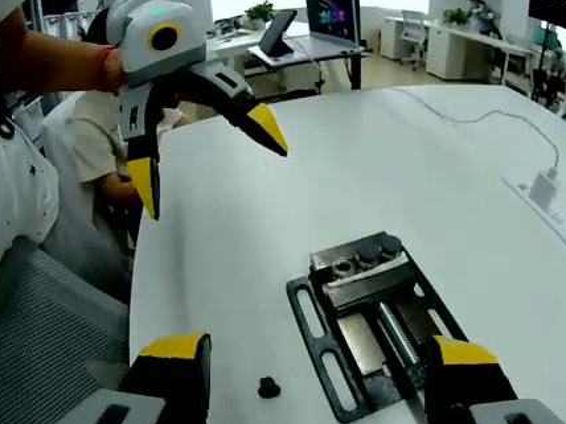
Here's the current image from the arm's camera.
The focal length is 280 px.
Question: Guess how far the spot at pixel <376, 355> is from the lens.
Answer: 18.9 cm.

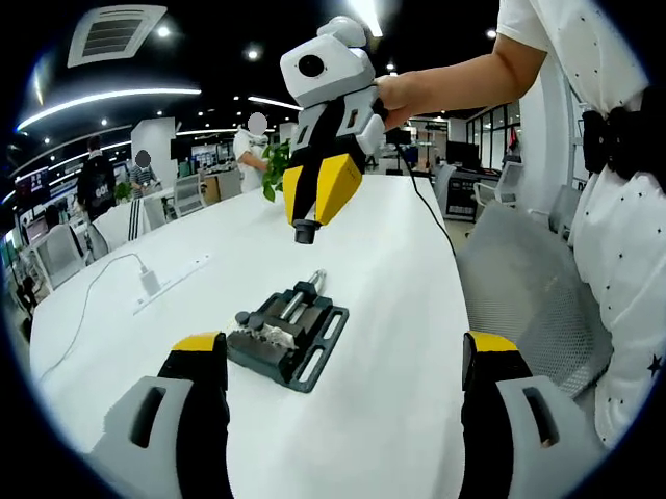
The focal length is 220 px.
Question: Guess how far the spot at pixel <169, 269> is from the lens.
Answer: 44.2 cm.

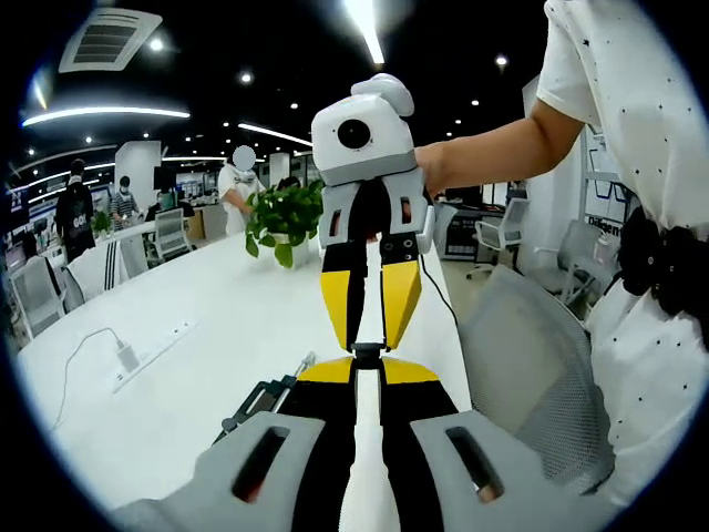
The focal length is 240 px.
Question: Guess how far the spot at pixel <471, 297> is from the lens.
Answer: 196.7 cm.

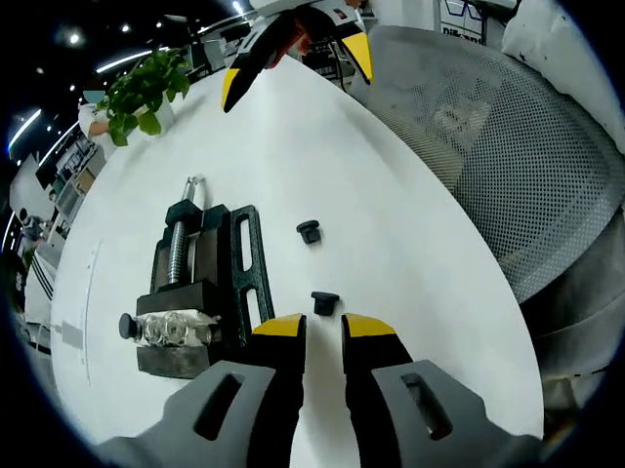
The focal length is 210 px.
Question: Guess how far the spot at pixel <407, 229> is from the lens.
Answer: 15.9 cm.

